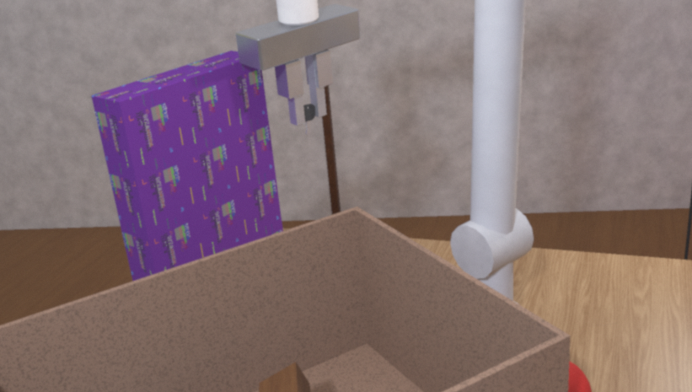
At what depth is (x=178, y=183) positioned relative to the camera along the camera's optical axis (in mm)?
915

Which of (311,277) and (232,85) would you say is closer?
(311,277)

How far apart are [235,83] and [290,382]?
434 mm

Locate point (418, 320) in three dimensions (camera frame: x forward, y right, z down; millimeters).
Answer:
(761, 71, 122)

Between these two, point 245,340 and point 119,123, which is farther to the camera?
point 119,123

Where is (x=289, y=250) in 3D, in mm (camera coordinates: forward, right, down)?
(784, -57, 55)

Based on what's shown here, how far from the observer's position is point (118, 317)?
0.709m

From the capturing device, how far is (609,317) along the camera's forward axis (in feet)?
2.924

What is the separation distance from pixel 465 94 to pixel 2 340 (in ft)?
7.952

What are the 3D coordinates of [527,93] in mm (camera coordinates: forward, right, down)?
(2889, 670, -377)

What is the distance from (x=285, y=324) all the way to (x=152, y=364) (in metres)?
0.142

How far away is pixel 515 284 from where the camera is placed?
97.3 cm

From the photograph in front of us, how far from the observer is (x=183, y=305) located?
740mm

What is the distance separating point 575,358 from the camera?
2.714 ft

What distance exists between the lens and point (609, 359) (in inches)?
32.33

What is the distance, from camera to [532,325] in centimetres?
60.6

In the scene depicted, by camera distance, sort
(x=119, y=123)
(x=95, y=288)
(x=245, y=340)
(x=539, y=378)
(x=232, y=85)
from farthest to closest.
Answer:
(x=95, y=288) → (x=232, y=85) → (x=119, y=123) → (x=245, y=340) → (x=539, y=378)

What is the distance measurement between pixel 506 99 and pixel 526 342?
0.769ft

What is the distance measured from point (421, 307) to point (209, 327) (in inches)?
8.18

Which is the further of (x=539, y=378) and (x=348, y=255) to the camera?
(x=348, y=255)

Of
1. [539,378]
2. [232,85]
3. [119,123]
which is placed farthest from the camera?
[232,85]

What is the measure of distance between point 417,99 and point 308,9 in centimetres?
204.2

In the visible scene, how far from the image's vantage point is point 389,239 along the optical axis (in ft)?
2.511
